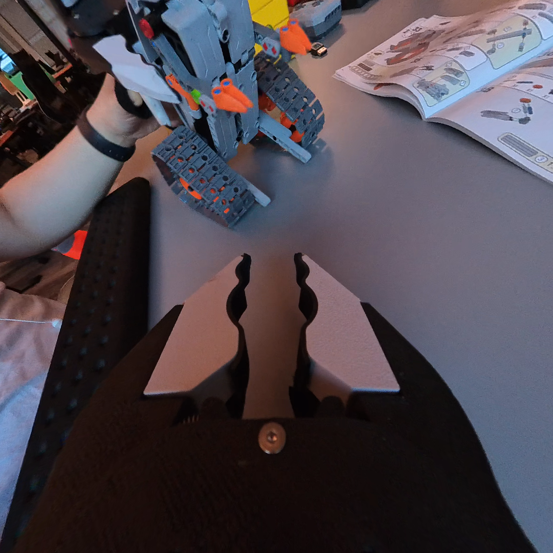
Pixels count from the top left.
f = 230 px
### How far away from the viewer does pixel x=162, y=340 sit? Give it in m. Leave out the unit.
0.078

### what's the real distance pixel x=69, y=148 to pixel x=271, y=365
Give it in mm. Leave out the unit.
379

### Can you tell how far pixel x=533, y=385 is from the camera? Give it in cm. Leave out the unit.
10.6

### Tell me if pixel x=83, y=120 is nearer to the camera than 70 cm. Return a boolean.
true

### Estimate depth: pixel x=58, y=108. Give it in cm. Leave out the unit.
248.5

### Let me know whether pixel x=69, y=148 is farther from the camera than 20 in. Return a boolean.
false

